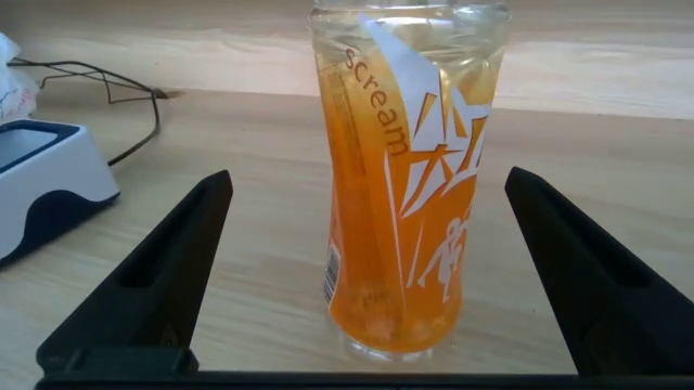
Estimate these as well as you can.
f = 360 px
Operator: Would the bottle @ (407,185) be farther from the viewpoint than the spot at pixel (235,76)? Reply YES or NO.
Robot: NO
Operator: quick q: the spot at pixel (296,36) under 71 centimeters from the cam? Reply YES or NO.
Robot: YES
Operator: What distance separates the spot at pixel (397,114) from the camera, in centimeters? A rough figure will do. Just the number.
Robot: 10
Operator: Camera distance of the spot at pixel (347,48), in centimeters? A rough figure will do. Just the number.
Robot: 10
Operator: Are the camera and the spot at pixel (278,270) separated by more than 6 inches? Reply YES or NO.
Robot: YES
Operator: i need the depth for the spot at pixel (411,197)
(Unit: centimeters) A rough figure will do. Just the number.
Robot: 11
